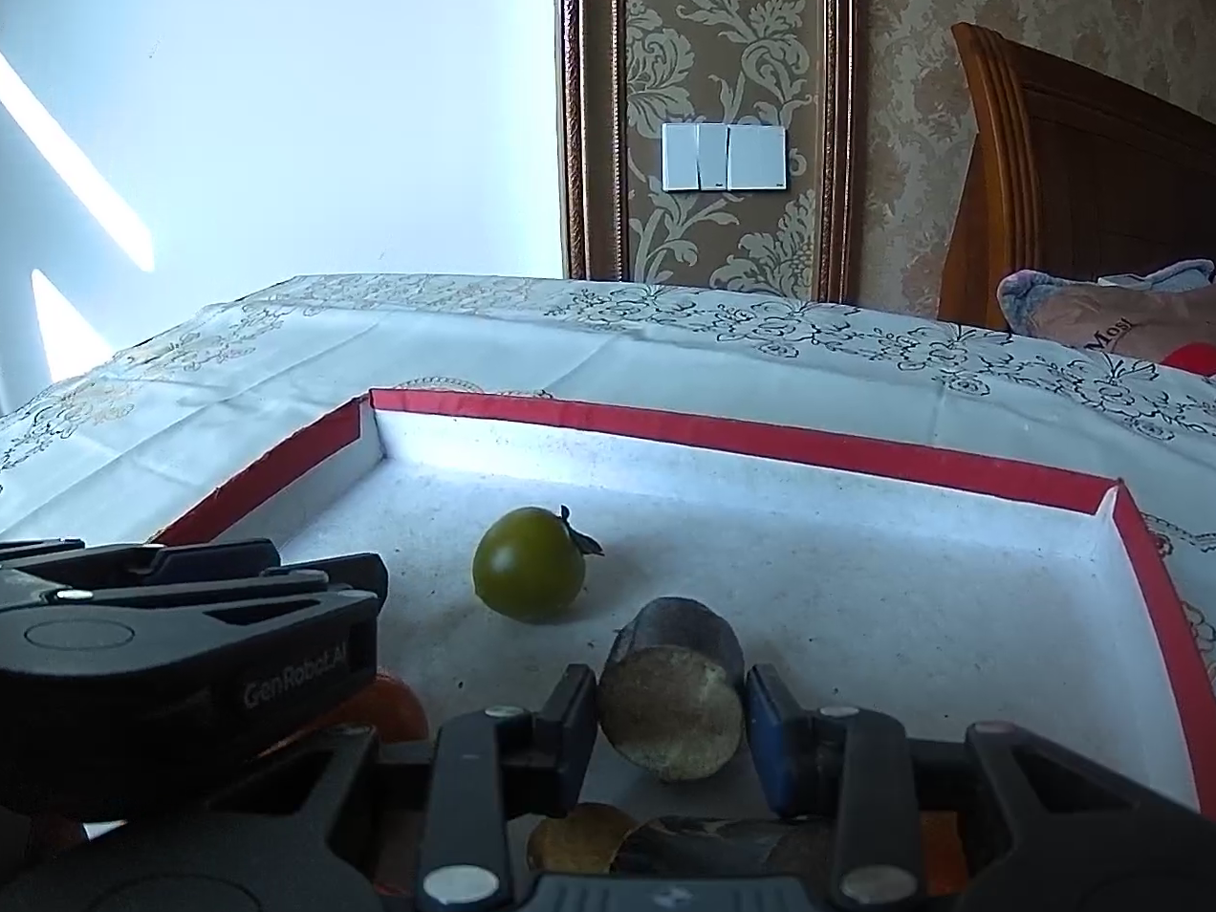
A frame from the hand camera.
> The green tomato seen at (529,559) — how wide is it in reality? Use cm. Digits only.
3.4
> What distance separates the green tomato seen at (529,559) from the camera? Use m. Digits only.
0.208
